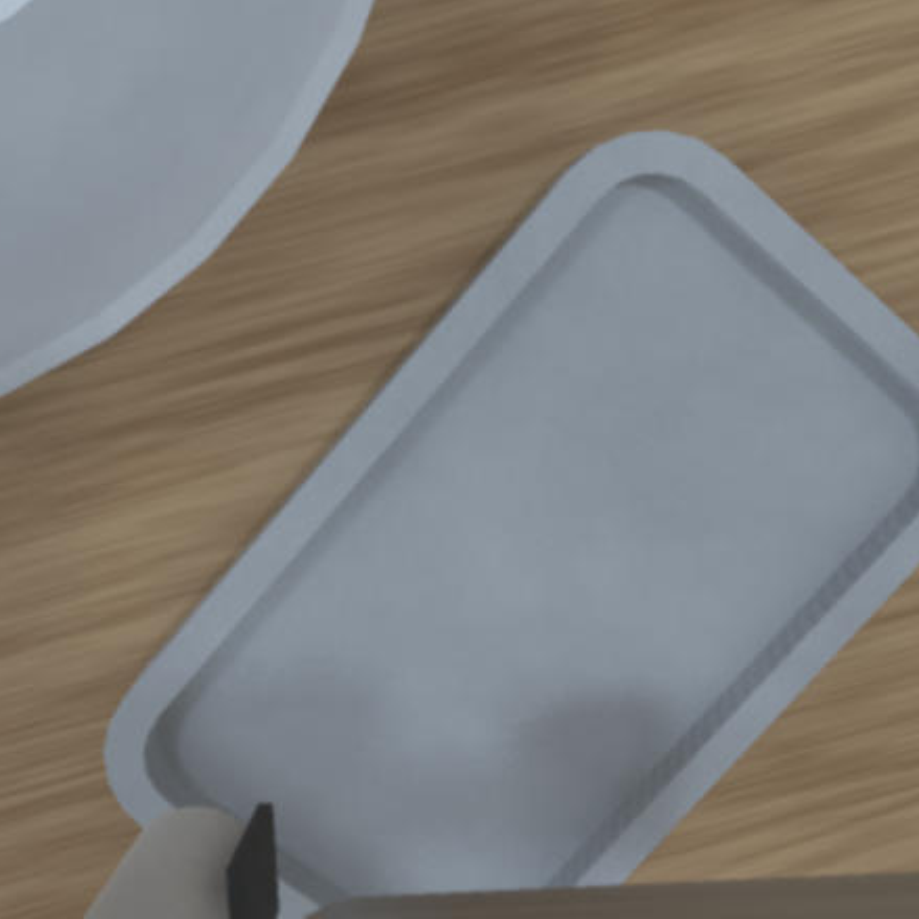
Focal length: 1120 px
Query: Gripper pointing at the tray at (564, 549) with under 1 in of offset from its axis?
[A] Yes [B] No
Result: A
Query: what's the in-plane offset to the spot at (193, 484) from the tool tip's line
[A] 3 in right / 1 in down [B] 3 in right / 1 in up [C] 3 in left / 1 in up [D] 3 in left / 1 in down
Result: C
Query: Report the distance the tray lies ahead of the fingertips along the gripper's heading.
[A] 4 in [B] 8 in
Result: A
